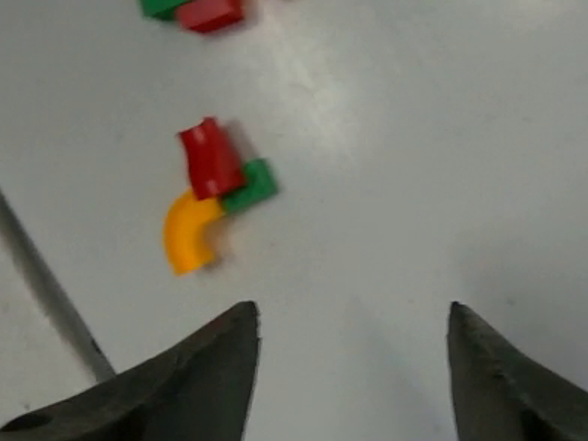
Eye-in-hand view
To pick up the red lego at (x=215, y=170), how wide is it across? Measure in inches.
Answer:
0.8 in
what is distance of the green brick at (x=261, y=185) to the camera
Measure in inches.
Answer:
10.2 in
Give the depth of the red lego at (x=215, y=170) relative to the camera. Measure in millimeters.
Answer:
246 mm
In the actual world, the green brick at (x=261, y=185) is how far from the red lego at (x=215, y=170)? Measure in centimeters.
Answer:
2.2 cm
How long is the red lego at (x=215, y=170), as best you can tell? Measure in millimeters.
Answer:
33 mm
